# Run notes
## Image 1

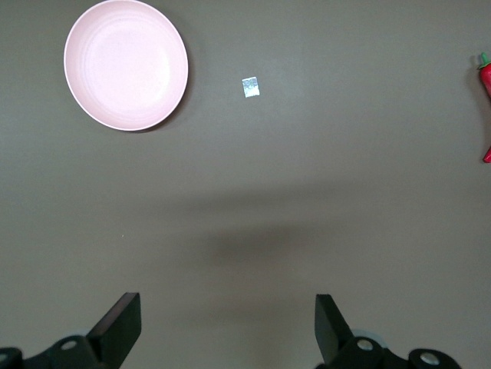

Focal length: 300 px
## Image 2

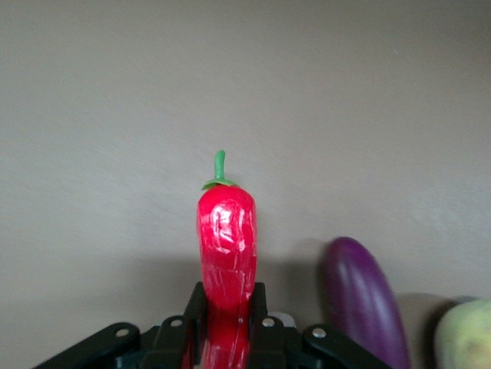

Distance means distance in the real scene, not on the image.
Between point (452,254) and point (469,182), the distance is 5.5 cm.
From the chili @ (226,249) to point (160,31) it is 16.7 cm.
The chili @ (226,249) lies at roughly 13.1 cm from the camera.
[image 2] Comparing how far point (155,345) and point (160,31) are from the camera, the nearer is point (155,345).
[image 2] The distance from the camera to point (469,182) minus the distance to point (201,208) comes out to 8.0 cm.
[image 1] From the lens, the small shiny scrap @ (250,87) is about 49.5 cm away.
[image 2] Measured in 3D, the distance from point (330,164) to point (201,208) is 11.0 cm.
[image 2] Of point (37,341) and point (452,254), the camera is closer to point (37,341).
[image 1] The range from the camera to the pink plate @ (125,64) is 48.7 cm.
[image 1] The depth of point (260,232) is 53.8 cm.
